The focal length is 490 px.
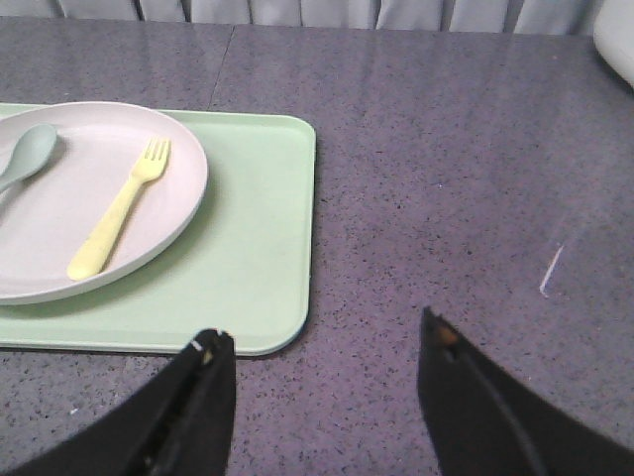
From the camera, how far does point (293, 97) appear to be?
531 millimetres

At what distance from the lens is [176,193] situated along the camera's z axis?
41.0cm

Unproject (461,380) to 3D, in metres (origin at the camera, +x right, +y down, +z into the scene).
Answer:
(0.026, 0.027, 0.086)

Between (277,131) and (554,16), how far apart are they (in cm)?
42.9

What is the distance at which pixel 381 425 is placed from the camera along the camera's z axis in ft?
0.913

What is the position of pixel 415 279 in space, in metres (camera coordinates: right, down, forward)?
(0.074, 0.038, 0.355)

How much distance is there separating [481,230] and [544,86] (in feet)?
0.871

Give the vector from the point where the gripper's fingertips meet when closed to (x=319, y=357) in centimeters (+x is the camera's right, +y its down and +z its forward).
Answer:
(0.1, 5.1, 19.1)

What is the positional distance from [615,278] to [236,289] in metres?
0.275

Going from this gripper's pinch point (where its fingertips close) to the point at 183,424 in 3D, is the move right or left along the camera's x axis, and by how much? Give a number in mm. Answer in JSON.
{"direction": "left", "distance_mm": 24}

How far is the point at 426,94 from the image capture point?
54.1 centimetres

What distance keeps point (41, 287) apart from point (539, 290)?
0.348m

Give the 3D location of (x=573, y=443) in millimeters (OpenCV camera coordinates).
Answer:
(35, 29, 66)

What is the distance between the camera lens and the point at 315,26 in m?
0.664

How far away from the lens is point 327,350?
0.311m

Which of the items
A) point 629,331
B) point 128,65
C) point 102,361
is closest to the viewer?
point 102,361

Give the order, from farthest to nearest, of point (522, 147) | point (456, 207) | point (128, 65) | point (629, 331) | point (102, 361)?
1. point (128, 65)
2. point (522, 147)
3. point (456, 207)
4. point (629, 331)
5. point (102, 361)

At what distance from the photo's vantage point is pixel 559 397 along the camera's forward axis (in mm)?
293

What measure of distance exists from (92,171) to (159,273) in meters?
0.139

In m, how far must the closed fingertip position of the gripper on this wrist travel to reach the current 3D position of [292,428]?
0.180

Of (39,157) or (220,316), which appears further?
(39,157)

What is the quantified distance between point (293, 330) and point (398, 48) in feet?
1.463

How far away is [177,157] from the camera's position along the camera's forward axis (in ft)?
1.428

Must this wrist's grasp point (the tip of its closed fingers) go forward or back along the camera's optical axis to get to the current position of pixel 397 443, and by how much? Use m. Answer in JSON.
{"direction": "forward", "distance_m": 0.155}

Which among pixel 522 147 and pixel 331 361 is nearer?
pixel 331 361

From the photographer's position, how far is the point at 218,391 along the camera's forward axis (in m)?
0.101

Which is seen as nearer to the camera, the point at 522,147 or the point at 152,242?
the point at 152,242
